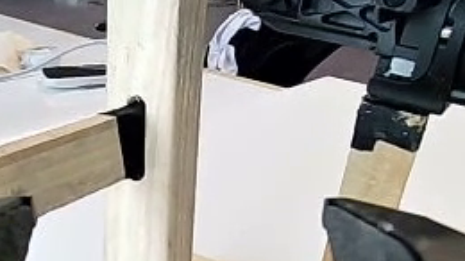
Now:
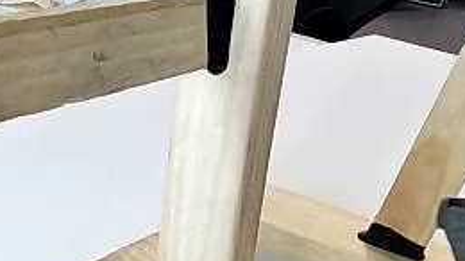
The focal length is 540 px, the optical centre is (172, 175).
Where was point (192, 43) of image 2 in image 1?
[108, 161]
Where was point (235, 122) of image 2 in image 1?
[154, 223]
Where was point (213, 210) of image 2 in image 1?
out of view
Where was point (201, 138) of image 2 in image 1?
[128, 237]
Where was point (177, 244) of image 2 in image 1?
out of view
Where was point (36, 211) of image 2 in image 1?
out of view
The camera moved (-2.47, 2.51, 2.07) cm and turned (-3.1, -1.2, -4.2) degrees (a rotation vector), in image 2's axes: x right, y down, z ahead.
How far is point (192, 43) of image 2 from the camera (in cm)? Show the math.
In image 1: (108, 161)
Lens distortion: small
With the camera's turn undone = (108, 161) rotated by (3.1, 1.2, 4.2) degrees = (122, 128)
Shift in y = 128 - 43 = 85 px
Pixels from centre = 128 - 175 = -47 px
Depth = (focal length · move down - pixels from centre · move ahead) / shift = (540 · 2.51 - (-47) · 2.07) / 85 = (1355.4 - (-97.29)) / 85 = 1452.69 / 85 = 17.1 cm
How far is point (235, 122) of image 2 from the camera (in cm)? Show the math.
In image 1: (154, 223)
Lens distortion: small
With the camera's turn undone = (154, 223) rotated by (3.1, 1.2, 4.2) degrees = (163, 193)
Shift in x = 163 - 235 = -72 px
Pixels from centre = 163 - 172 = -9 px
Depth = (focal length · move right - pixels from centre · move ahead) / shift = (540 · (-2.47) - (-9) · 2.07) / (-72) = (-1333.8 - (-18.63)) / (-72) = -1315.17 / (-72) = 18.3 cm
